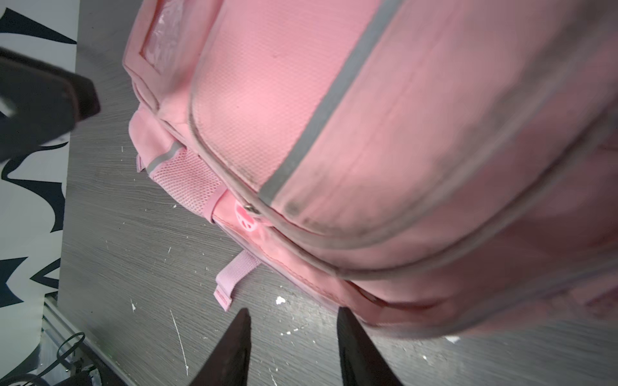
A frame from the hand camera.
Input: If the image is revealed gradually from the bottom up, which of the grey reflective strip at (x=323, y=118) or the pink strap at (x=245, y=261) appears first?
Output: The pink strap
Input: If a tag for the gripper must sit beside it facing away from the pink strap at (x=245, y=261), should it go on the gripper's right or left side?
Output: Right
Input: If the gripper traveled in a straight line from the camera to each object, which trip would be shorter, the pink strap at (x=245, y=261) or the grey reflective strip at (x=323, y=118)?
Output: The grey reflective strip
